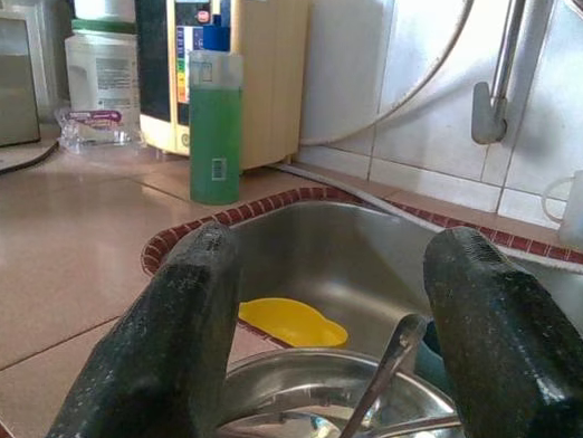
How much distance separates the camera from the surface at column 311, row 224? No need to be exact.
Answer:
61 centimetres
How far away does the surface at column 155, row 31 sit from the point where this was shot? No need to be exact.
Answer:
63 centimetres
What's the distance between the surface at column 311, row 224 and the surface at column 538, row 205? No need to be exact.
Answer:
29 centimetres
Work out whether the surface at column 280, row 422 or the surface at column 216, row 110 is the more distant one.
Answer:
the surface at column 216, row 110
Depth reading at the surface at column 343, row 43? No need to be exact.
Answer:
65 centimetres
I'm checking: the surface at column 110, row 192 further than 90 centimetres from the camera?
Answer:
no
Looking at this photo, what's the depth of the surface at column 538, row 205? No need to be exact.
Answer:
55 centimetres
